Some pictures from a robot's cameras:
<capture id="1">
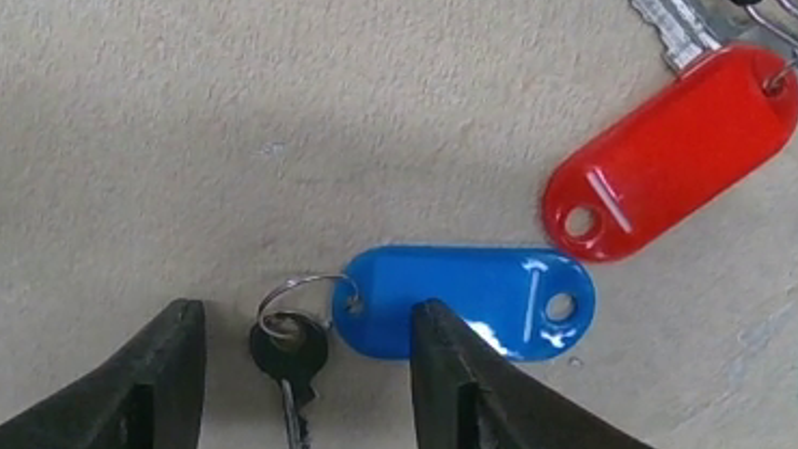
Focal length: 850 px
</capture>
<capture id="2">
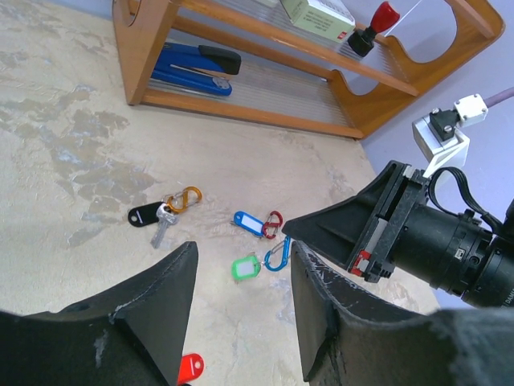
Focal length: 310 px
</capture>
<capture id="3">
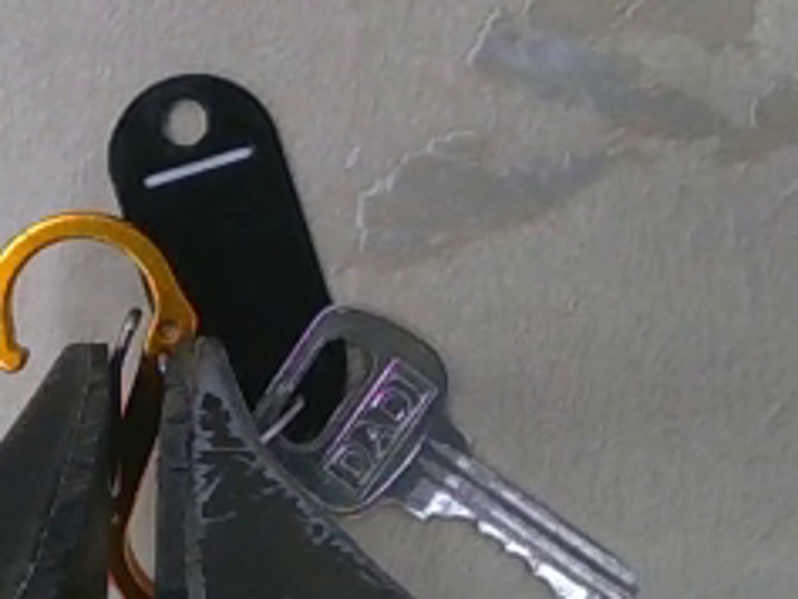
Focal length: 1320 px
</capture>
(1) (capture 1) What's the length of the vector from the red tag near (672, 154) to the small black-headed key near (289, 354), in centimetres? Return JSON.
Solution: {"value_cm": 7.6}
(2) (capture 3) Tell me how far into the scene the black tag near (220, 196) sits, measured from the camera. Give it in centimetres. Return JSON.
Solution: {"value_cm": 16.9}
